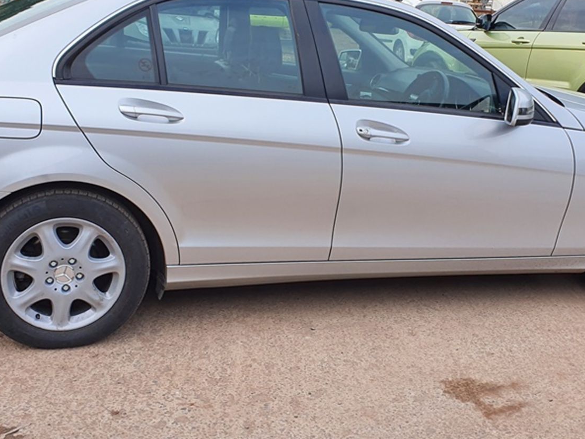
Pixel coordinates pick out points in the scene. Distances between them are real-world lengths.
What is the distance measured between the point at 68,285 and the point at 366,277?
144cm

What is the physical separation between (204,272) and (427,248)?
42.8 inches

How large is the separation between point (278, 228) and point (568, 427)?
142 centimetres

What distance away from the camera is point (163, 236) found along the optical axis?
3.34 metres

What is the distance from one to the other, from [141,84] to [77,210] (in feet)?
1.93

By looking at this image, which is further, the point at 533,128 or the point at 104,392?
the point at 533,128

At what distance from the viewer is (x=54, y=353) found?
3.29 meters

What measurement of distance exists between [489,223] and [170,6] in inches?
71.6

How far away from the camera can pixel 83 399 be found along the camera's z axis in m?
2.98

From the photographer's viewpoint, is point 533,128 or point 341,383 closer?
point 341,383

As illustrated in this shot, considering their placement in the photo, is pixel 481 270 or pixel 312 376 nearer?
pixel 312 376

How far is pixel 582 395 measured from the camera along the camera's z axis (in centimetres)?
331

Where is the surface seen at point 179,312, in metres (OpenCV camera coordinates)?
(-0.54, 0.45, 3.80)

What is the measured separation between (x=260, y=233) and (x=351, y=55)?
940 millimetres

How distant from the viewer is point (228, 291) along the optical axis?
13.5 ft

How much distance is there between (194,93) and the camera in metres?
3.31

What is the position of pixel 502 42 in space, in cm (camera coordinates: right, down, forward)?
(227, -192, 845)

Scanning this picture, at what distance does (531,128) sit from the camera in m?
3.85

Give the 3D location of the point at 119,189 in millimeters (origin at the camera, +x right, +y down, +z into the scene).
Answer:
(-706, -123, 3190)

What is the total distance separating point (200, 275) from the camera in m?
3.46

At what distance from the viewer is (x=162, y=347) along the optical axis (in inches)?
135
